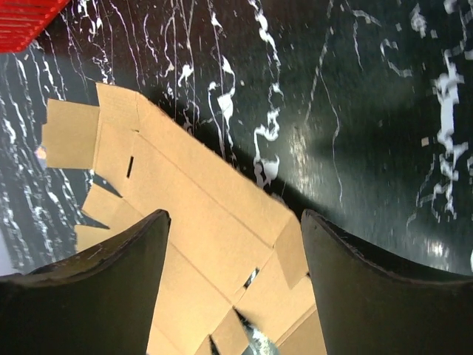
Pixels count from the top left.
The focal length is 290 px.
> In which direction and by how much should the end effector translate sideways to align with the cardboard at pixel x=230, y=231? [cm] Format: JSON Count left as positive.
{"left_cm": 0.6}
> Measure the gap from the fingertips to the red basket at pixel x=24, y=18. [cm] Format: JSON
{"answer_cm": 31.5}
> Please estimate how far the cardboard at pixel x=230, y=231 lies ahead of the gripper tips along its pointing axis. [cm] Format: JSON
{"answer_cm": 5.2}
